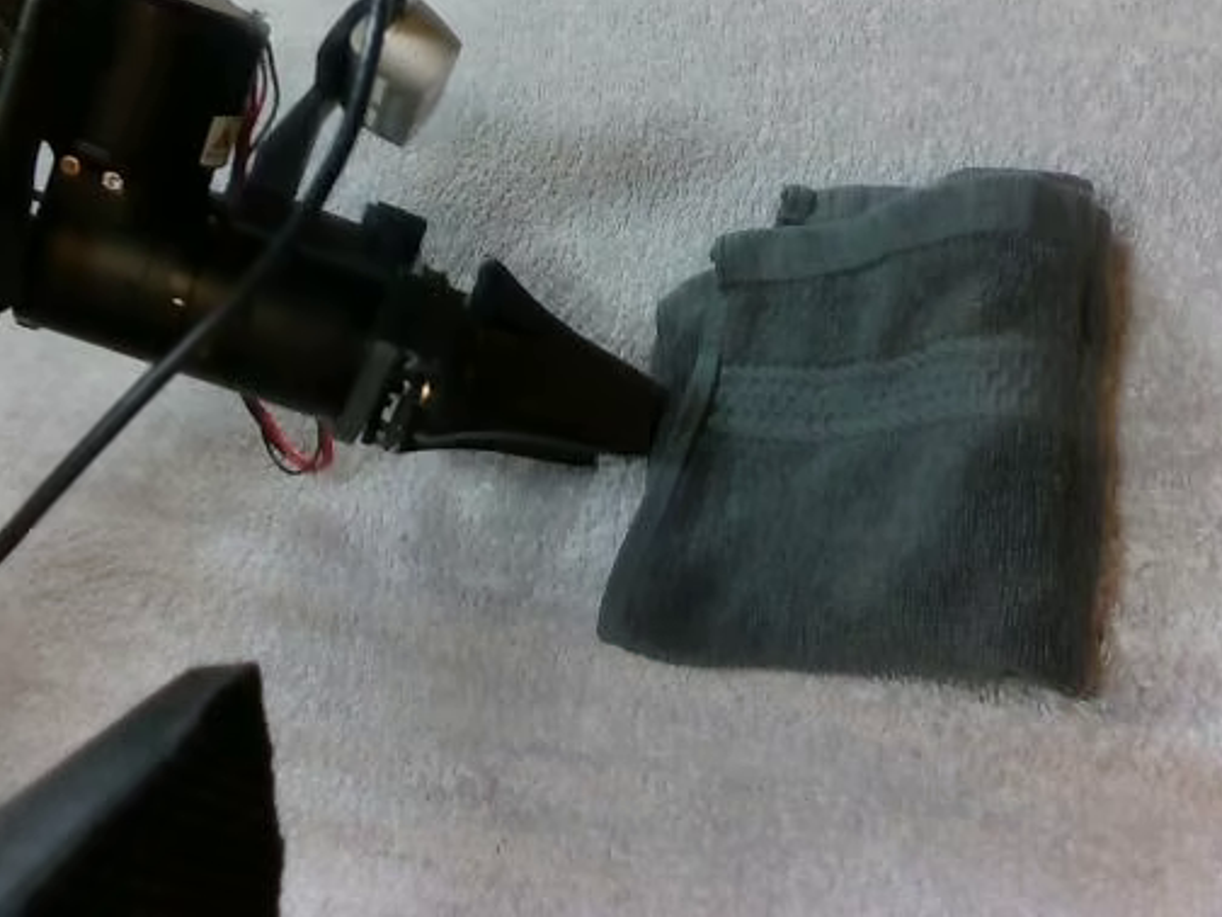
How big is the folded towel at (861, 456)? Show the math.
True size ≈ 15.5 cm
Edge pixels: (846, 674), (881, 187)
Size in pixels = √((881 - 846)² + (674 - 187)²) = 488 px
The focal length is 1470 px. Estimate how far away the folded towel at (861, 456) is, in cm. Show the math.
Depth = focal length · true size / size in pixels = 1470 · 15.5 / 488 = 46.7 cm
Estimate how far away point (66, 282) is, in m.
0.399
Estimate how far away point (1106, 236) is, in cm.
43.6
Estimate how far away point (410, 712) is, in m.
0.502
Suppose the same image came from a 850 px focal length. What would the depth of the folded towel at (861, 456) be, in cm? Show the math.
Depth = focal length · true size / size in pixels = 850 · 15.5 / 488 = 27.0 cm
